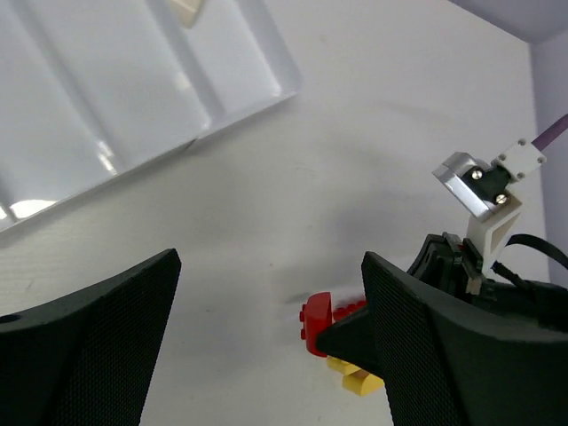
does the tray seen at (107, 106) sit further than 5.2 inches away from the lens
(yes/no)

Yes

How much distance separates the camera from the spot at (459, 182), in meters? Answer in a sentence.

The spot at (459, 182) lies at roughly 0.203 meters from the camera.

